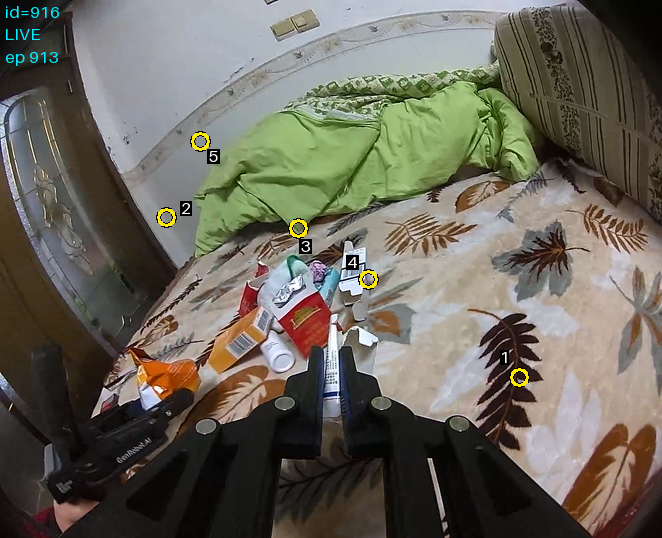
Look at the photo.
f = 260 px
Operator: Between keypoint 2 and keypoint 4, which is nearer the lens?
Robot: Keypoint 4
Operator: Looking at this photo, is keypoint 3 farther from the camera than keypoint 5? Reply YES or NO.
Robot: NO
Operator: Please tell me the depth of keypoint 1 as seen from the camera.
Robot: About 15.2 cm
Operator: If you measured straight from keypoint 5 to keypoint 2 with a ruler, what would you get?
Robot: About 44.8 cm
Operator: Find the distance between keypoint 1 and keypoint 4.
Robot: About 24.1 cm
